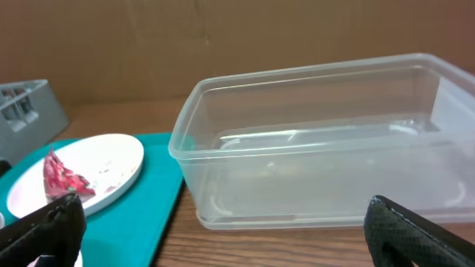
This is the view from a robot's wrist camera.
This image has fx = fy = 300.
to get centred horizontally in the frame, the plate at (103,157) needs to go right.
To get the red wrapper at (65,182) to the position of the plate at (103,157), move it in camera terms 23 mm to the right, 20 mm up and 72 mm forward.
